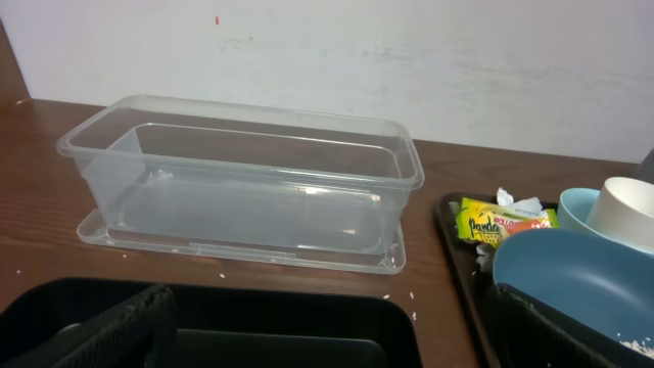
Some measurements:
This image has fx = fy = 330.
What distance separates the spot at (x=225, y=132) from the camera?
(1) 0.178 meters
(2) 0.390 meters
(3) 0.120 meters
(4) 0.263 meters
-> (2)
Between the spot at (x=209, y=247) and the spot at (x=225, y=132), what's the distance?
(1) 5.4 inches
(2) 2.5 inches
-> (1)
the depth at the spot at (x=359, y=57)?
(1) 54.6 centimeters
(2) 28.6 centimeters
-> (1)
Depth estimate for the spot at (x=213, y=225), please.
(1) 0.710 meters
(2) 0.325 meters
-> (2)
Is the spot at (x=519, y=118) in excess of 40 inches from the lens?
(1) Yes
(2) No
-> (2)
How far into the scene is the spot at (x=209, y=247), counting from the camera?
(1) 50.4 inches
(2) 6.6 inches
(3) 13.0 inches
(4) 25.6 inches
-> (3)
